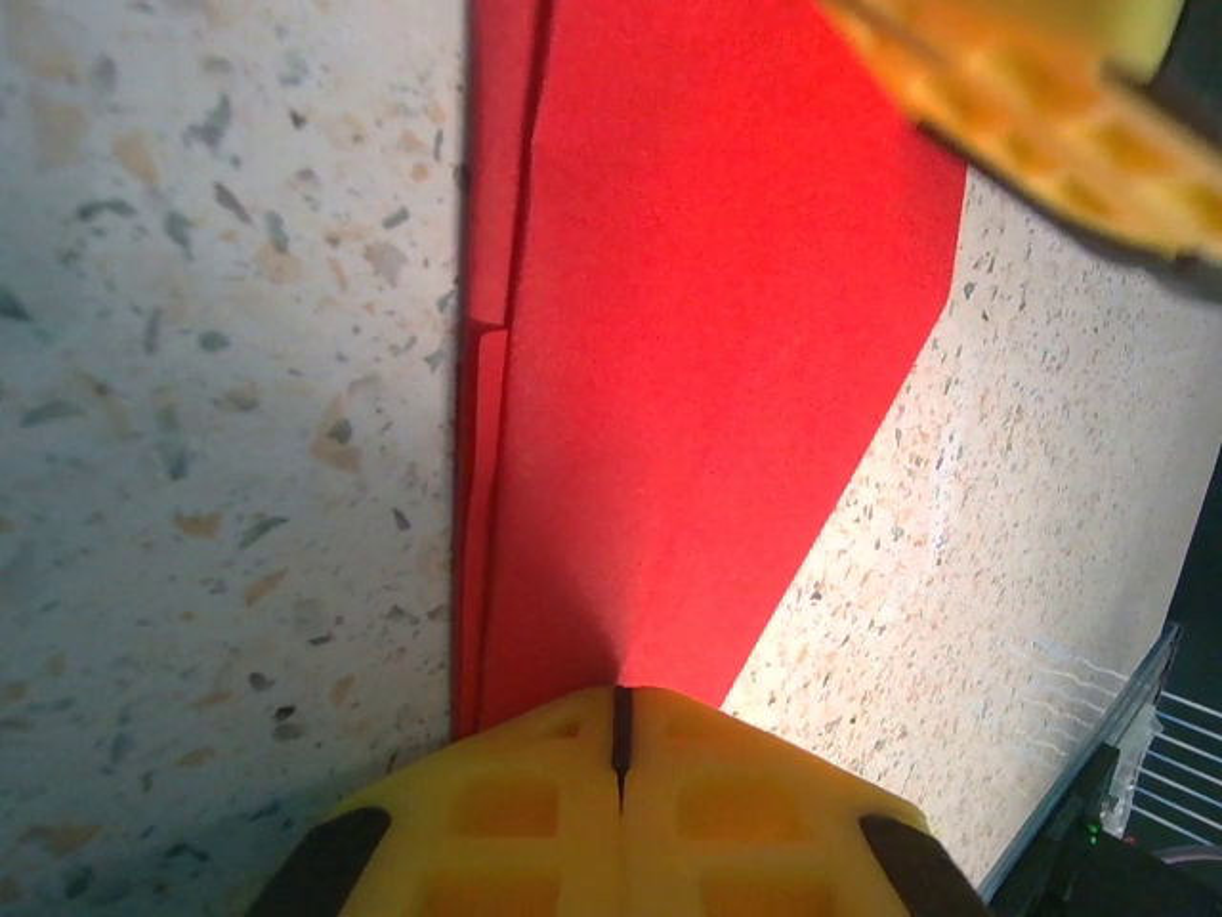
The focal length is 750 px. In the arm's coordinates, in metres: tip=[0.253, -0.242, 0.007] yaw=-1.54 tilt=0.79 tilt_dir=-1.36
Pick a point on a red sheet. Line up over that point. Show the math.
Red sheet: at (711, 239)
Going straight down, the gripper lands at: (605, 720)
Error right in the image ≈ 0.015 m
Error up in the image ≈ 0.058 m
Image right, in the arm's axes = (cos(yaw), sin(yaw)) = (cos(-1.54), sin(-1.54)) = (0.031, -1.000)
Image up, in the arm's axes = (-sin(yaw), cos(yaw)) = (1.000, 0.031)
Move = error right * image right + error up * image up = 0.015 * (0.031, -1.000) + 0.058 * (1.000, 0.031) = (0.058, -0.013) m
Target = tip + move = (0.253, -0.242) + (0.058, -0.013) = (0.311, -0.255) m
Length of the move = sqrt(0.058^2 + (-0.013)^2) = 0.059 m
Lined up already (within 0.02 m)? 0.059 >= 0.02, so no
